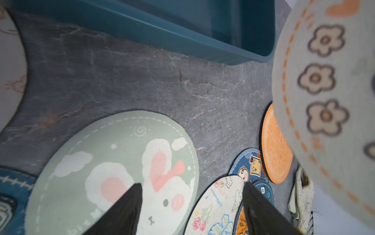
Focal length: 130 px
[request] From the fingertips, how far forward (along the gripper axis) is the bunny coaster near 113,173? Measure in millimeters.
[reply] 41 mm.
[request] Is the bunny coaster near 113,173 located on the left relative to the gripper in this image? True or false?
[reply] True.
